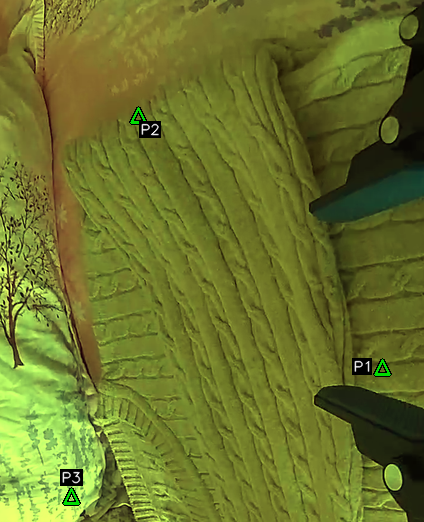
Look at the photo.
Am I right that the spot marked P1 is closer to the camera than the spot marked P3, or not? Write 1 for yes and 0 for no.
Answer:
1
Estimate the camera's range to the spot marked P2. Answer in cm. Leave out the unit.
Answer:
17.0
